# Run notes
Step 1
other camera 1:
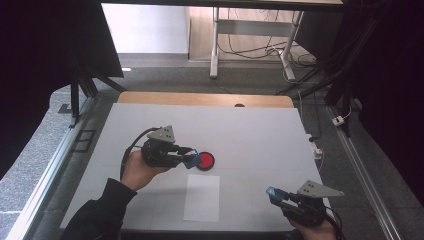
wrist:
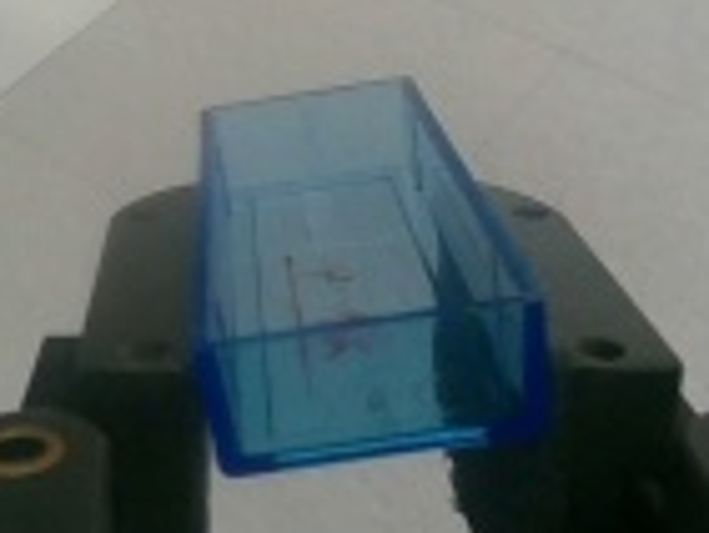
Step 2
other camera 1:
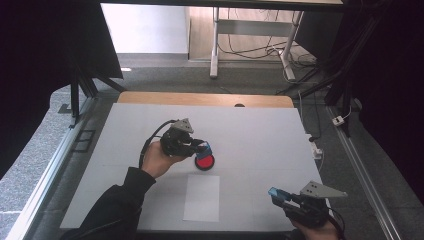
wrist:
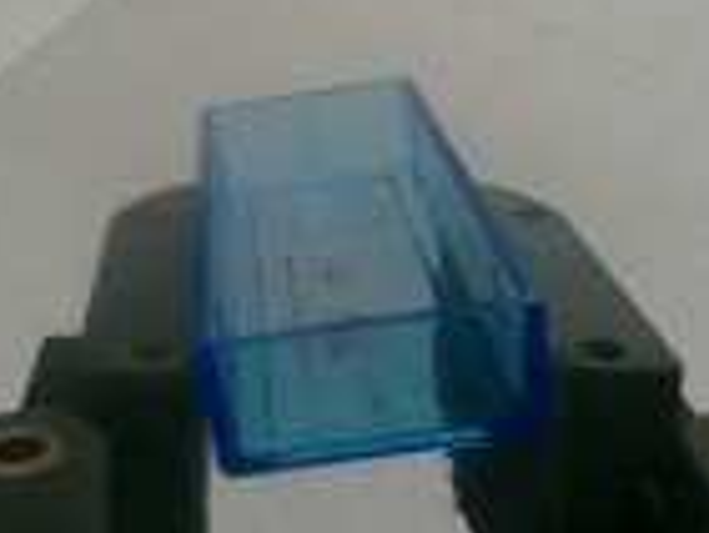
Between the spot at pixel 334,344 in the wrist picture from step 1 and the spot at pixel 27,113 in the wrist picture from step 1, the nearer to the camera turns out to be the spot at pixel 334,344 in the wrist picture from step 1.
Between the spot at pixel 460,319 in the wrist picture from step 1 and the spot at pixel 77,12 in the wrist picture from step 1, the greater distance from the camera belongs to the spot at pixel 77,12 in the wrist picture from step 1.
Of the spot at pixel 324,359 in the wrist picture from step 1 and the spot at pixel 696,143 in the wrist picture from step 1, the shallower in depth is the spot at pixel 324,359 in the wrist picture from step 1.
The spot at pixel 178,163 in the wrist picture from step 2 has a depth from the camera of 244 millimetres.
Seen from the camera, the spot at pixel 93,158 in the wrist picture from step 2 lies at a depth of 245 millimetres.
